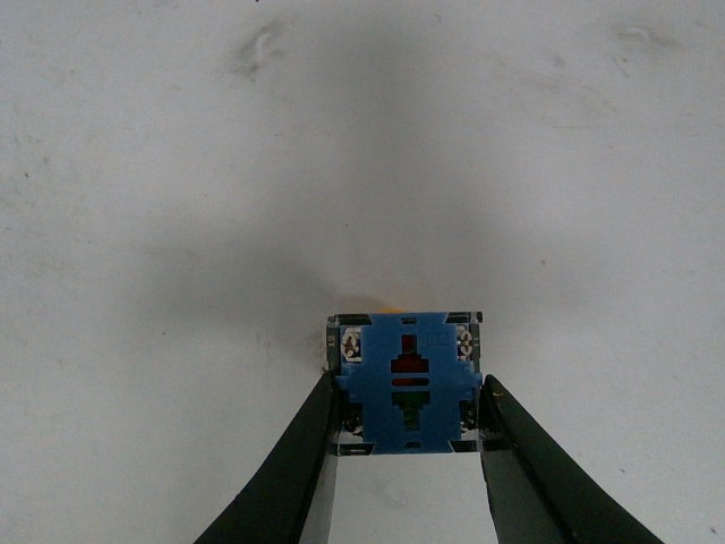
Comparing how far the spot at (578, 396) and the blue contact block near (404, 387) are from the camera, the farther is the spot at (578, 396).
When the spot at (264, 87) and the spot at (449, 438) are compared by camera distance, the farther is the spot at (264, 87).
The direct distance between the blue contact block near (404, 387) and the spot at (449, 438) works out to 1.4 centimetres.
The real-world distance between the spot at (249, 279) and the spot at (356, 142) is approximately 7.2 centimetres.
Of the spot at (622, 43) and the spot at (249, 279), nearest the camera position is the spot at (249, 279).
